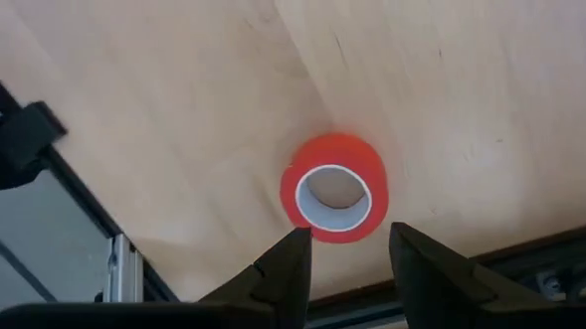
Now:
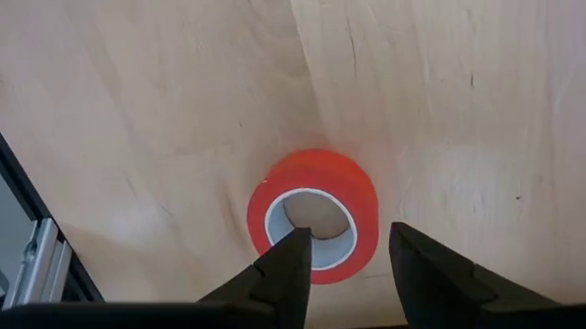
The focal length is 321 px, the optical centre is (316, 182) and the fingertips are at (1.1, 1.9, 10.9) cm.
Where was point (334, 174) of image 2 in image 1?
[345, 150]
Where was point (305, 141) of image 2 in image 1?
[317, 128]
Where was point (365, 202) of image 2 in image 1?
[374, 169]
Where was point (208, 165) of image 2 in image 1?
[241, 164]
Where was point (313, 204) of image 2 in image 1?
[332, 177]
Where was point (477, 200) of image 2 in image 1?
[466, 149]
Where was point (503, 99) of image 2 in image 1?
[469, 65]
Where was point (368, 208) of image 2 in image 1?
[378, 174]
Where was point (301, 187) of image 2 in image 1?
[320, 165]
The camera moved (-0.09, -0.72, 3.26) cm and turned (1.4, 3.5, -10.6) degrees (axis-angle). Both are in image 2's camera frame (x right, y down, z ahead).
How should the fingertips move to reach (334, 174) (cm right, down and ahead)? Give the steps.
In image 1: (345, 150)
Lens distortion: small
Corrected for the turn = (345, 150) rotated by (-1.4, -3.5, 10.6) degrees = (330, 162)
Shift in y = 162 - 174 = -12 px
Pixels from centre = 162 - 182 = -20 px
Depth = (focal length * move down - pixels from centre * move ahead) / shift = (321 * (-0.72) - (-20) * 3.26) / (-12) = (-231.12 - (-65.2)) / (-12) = -165.92 / (-12) = 13.8 cm
Right of the camera = (x - centre x) * depth / focal length = (334 - 316) * 13.8 / 321 = 0.8 cm
Down from the camera = (y - centre y) * depth / focal length = (174 - 182) * 13.8 / 321 = -0.3 cm
Offset = (right, down, depth) - fingertips = (0.8, -0.3, 13.8) - (1.1, 1.9, 10.9) = (-0.3, -2.2, 2.9) cm
Between the fingers? no
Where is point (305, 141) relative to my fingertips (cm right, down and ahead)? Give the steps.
In image 1: (317, 128)
Lens distortion: small
Corrected for the turn = (317, 128) rotated by (-1.4, -3.5, 10.6) degrees = (307, 135)
Shift in y = 135 - 141 = -6 px, too small to triangulate
Estimated depth: about 14.8 cm
Right of the camera = (x - centre x) * depth / focal length = (305 - 316) * 14.8 / 321 = -0.5 cm
Down from the camera = (y - centre y) * depth / focal length = (141 - 182) * 14.8 / 321 = -1.9 cm
Offset = (right, down, depth) - fingertips = (-0.5, -1.9, 14.8) - (1.1, 1.9, 10.9) = (-1.6, -3.8, 3.9) cm
Between the fingers? no
